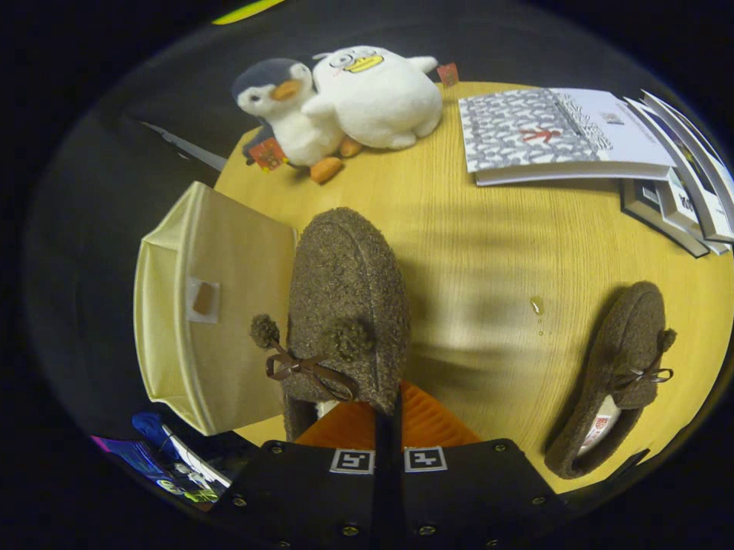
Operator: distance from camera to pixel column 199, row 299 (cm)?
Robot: That's 17.9 cm.
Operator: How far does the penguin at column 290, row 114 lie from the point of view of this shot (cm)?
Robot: About 24.4 cm from the camera.
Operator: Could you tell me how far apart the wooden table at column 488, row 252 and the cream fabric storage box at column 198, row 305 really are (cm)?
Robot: Roughly 28.4 cm.
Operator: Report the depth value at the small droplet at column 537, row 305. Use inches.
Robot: The small droplet at column 537, row 305 sits about 8.2 in away.
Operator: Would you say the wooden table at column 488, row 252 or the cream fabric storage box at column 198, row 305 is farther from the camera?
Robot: The wooden table is further.
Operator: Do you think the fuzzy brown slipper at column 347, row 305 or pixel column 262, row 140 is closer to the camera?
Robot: That's the fuzzy brown slipper at column 347, row 305.
